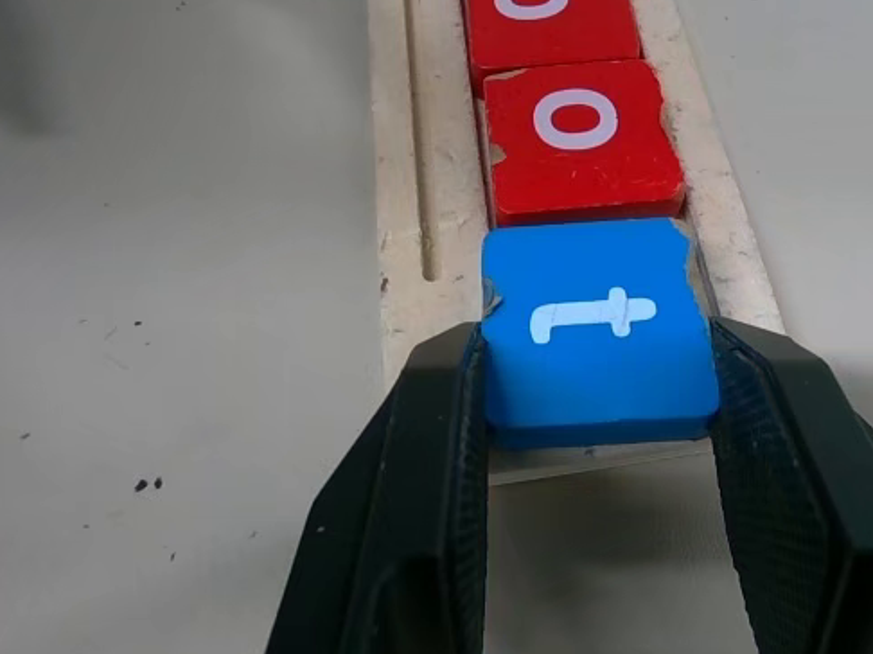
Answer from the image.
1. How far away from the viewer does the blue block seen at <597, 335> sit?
around 4 inches
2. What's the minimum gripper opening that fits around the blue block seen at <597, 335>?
around 1 inch
